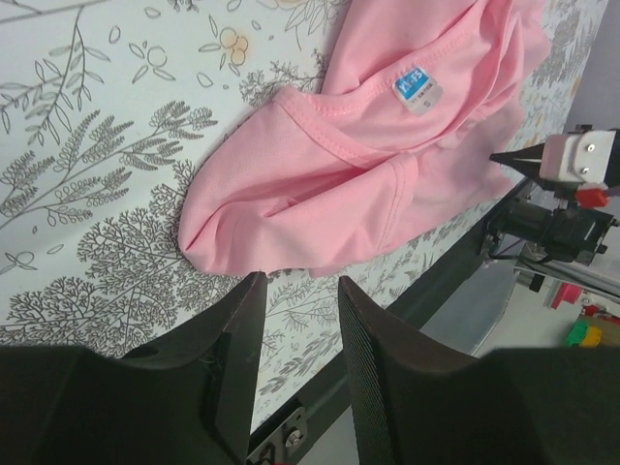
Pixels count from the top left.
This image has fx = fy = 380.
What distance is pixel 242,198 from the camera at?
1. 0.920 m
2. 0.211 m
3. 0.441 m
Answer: 2. 0.211 m
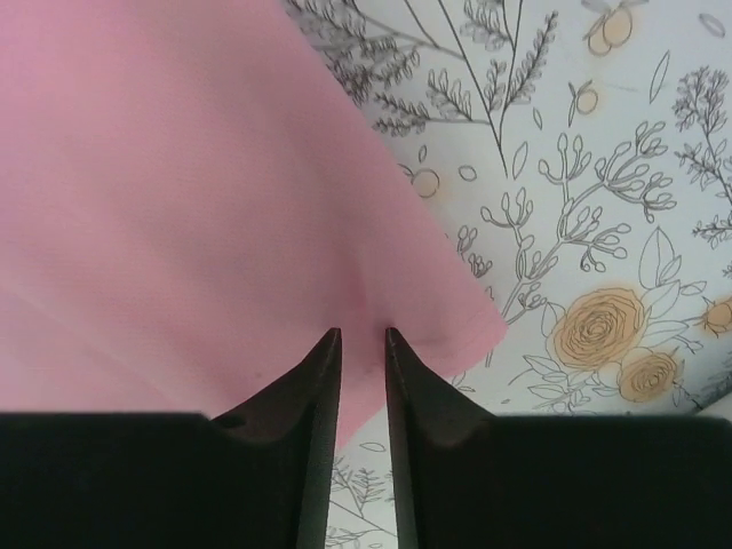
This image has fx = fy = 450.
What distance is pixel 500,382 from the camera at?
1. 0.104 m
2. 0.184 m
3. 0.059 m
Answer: 2. 0.184 m
